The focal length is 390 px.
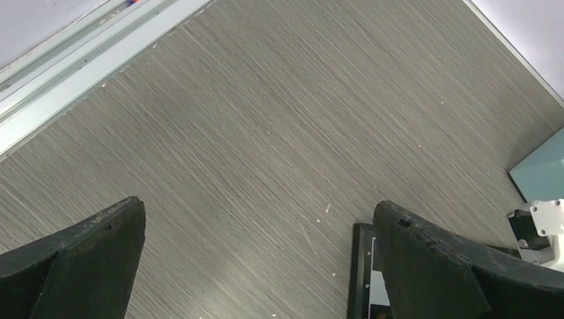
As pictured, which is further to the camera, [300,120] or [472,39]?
[472,39]

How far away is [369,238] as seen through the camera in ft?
1.295

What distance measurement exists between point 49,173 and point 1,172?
0.037 metres

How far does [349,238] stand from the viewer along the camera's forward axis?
1.326 feet

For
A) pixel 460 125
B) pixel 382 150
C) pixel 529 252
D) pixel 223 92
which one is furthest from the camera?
pixel 460 125

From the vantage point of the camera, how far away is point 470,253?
0.093m

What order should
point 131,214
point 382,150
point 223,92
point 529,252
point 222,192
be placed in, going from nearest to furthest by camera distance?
point 131,214, point 529,252, point 222,192, point 223,92, point 382,150

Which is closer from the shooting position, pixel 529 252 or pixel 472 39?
pixel 529 252

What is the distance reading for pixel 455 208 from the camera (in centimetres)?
45.8

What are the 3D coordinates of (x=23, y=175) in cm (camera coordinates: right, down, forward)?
(-22.2, 1.4, 31.9)

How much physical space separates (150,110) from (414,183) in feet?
0.982

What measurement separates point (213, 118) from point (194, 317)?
0.189 m

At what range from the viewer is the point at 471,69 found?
52.1cm

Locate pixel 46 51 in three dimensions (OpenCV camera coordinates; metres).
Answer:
(-0.239, -0.110, 0.380)

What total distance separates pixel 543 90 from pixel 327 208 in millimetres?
384

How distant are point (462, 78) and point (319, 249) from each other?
303 mm

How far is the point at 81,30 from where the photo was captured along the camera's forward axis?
39.3cm

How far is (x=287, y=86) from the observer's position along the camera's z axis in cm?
42.4

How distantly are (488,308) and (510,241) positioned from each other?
468 millimetres

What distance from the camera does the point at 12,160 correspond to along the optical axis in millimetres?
318

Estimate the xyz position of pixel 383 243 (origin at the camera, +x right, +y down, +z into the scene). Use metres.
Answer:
(0.036, 0.030, 0.141)

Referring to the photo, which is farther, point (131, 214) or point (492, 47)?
point (492, 47)

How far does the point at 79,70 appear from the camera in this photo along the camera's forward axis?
1.214 ft
